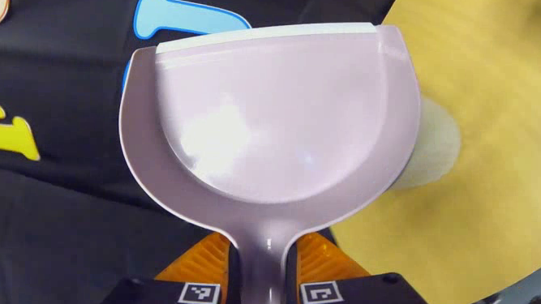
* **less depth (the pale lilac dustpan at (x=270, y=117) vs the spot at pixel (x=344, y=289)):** The spot at pixel (x=344, y=289)
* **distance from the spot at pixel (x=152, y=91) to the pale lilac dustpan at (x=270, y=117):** 0.078 m
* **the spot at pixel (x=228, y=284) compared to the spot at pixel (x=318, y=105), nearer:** The spot at pixel (x=228, y=284)
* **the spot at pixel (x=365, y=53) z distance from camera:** 0.136 m
